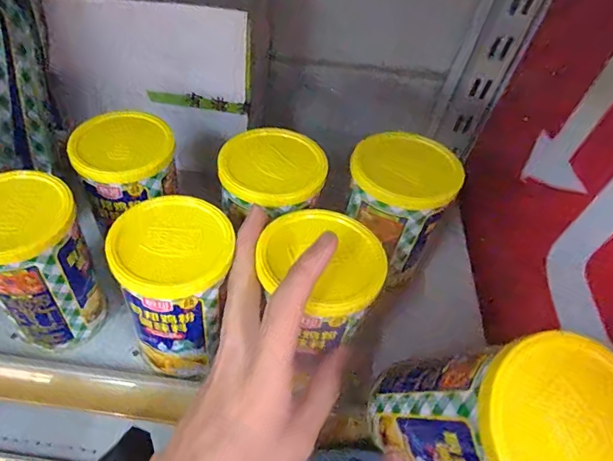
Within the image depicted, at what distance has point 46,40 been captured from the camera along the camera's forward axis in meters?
0.36

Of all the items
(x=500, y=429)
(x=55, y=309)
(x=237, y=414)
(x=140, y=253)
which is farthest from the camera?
(x=55, y=309)

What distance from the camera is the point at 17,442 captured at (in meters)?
0.56

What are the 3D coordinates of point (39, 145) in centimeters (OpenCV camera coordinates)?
(-22.7, -7.2, 36.6)

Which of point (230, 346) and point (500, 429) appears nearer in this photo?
point (500, 429)

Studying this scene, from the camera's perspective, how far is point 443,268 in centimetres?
52.3

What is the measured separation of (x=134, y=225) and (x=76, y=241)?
49 millimetres

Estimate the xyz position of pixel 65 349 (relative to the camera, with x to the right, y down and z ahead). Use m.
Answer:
(-0.184, 0.091, 0.315)

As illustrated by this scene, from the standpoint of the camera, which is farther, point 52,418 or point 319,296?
point 52,418

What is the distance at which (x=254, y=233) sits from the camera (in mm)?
273

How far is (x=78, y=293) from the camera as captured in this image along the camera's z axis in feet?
0.96

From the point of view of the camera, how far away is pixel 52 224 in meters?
0.26

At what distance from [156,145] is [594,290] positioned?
293 millimetres

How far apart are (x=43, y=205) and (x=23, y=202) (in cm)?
1.3

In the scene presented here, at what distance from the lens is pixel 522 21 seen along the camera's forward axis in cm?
44.6

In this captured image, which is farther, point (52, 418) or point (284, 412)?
point (52, 418)

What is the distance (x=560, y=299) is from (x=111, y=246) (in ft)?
0.94

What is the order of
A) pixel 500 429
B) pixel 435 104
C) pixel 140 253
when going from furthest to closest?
pixel 435 104
pixel 140 253
pixel 500 429

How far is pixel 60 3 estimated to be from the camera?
1.167 ft

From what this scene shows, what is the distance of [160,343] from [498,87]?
15.64 inches

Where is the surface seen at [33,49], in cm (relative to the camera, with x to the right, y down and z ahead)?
(-21.7, -14.2, 34.9)

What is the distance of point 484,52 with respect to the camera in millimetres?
476

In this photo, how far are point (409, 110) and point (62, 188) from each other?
378mm
